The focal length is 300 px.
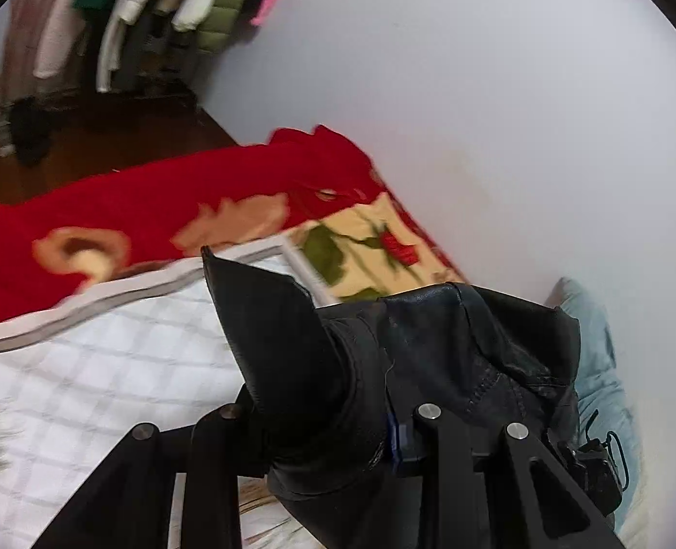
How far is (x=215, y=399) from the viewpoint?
1.224 feet

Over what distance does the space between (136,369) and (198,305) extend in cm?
15.0

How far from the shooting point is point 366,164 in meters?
1.213

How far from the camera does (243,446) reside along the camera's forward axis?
0.074 meters

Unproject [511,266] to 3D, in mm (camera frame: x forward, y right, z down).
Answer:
(1115, 745, -34)

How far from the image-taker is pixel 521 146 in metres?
0.921

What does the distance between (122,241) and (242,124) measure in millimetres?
1354

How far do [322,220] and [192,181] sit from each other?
37.0 centimetres

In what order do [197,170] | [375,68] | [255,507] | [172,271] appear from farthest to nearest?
[375,68] > [197,170] > [172,271] > [255,507]

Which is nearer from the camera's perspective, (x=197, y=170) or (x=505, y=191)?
(x=197, y=170)

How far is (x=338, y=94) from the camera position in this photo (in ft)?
3.866

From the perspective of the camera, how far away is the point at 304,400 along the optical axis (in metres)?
0.082

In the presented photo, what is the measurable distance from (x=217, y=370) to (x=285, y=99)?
4.475ft

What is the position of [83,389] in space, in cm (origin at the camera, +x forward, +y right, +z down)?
(24.8, -31.9, 14.6)

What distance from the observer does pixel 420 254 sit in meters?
1.100

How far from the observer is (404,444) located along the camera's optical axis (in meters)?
0.070

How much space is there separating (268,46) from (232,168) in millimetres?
1116

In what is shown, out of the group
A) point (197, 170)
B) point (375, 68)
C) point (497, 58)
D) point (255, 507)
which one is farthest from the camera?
point (375, 68)

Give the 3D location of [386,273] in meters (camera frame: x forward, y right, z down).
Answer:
(0.901, 0.149, -0.004)

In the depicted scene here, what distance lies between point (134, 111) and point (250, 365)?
1.804 metres

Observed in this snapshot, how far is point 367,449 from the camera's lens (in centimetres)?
8.0

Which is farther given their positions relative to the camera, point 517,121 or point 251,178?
point 517,121

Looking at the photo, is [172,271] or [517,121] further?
[517,121]
